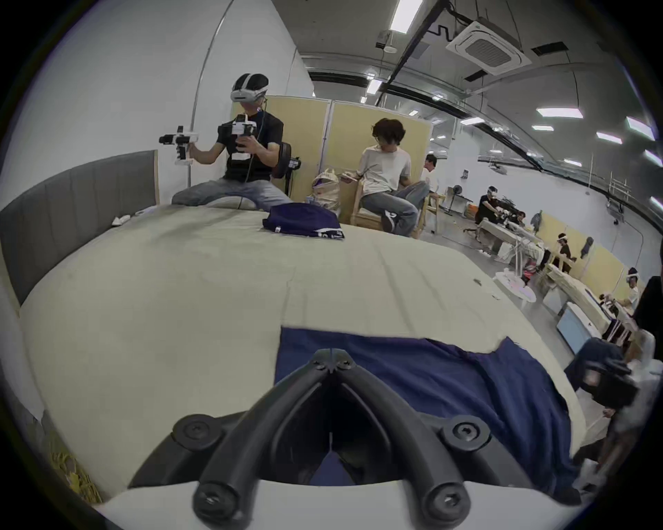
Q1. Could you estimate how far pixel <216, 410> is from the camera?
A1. 19.4 centimeters

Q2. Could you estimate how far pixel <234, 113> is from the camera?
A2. 139.7 centimeters

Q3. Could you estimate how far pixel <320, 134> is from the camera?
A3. 161.0 centimeters

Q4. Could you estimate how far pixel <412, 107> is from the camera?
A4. 505.2 centimeters

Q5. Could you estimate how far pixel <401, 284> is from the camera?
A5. 56.8 centimeters

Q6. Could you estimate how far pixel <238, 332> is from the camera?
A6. 32.5 centimeters

